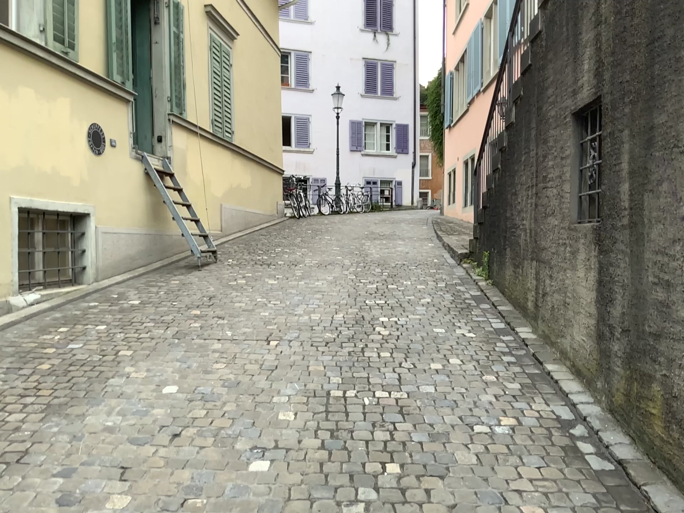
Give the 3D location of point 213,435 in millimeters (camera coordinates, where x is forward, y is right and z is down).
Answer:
(2834, -612, 892)

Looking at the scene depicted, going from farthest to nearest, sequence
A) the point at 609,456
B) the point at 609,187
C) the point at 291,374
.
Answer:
the point at 291,374 → the point at 609,187 → the point at 609,456

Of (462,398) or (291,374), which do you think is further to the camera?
(291,374)

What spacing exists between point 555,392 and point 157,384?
2391mm

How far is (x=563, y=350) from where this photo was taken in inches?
152

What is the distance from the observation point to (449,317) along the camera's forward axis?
4938 millimetres

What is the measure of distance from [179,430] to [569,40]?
3.42 metres

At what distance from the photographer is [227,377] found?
3.58 metres

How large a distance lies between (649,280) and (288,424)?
1.89 metres

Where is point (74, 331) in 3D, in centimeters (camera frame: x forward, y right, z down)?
(438, -201, 57)

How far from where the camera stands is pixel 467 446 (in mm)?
2795

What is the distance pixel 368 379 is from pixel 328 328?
1085 mm

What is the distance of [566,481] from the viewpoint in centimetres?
251

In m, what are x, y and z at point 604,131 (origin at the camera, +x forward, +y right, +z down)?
(3.19, 1.50, -0.71)

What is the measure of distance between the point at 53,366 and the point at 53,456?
124cm

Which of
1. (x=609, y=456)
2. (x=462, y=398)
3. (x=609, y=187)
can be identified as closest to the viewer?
(x=609, y=456)

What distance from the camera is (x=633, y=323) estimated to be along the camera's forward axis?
2.81 meters

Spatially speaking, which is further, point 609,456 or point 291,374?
point 291,374

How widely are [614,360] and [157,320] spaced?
11.2ft

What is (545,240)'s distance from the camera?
4254 millimetres

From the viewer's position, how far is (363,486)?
243cm

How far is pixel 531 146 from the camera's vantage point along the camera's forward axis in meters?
4.68

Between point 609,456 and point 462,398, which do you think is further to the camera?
point 462,398
